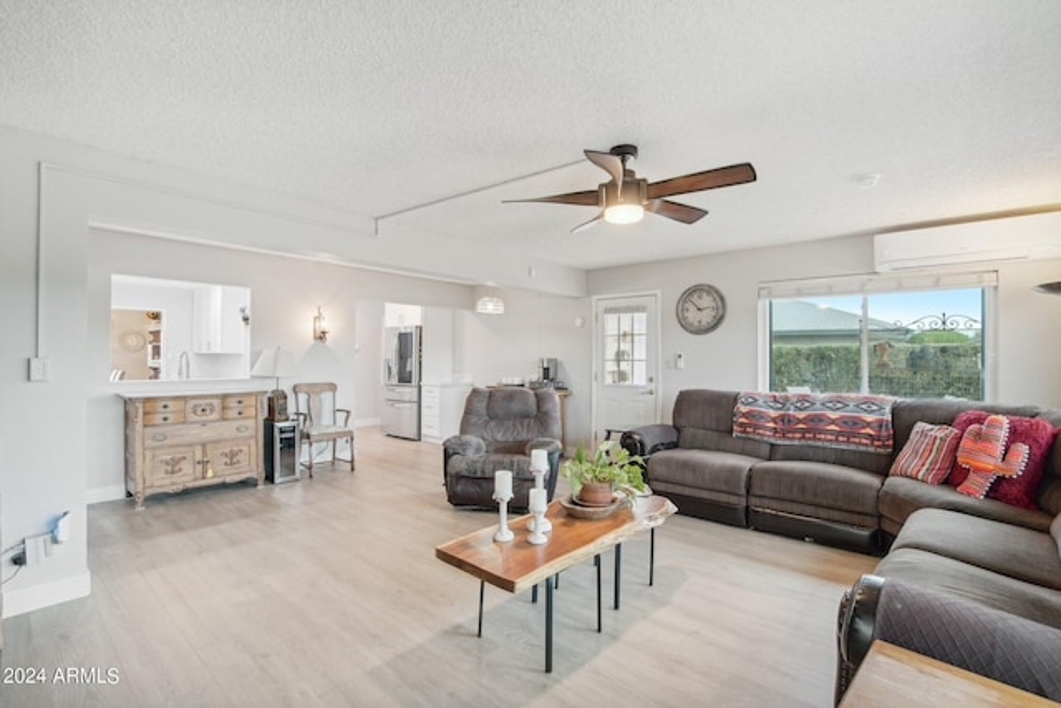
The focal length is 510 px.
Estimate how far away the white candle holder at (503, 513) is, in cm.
237.1
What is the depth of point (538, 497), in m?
2.543
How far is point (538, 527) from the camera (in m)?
2.403
